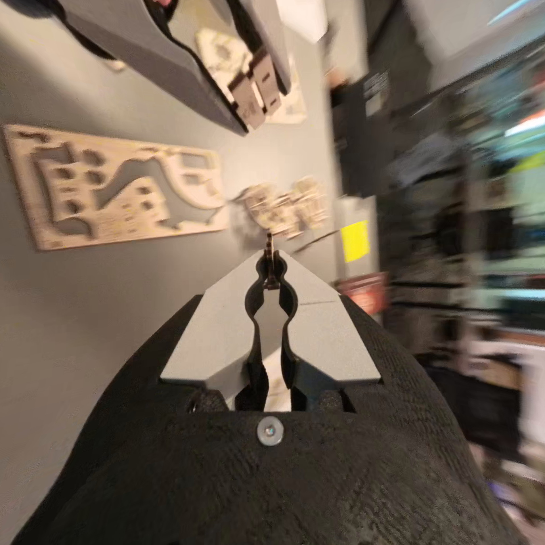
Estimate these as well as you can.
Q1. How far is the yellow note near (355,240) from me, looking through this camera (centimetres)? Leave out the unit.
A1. 52.8

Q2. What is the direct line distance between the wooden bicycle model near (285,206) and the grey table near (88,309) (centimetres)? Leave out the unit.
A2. 25.7

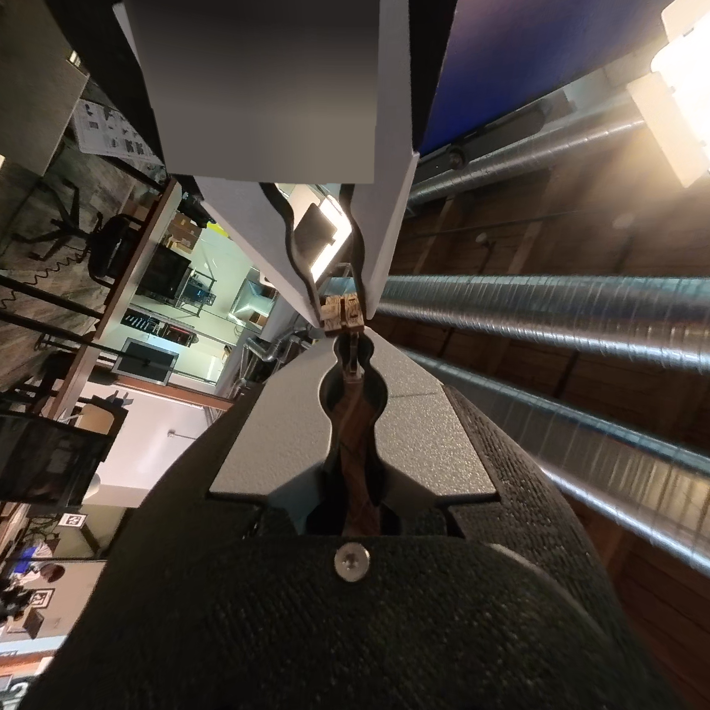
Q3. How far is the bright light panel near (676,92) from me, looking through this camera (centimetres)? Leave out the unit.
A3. 58.0

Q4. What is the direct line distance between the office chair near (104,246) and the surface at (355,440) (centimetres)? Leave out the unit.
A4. 309.2

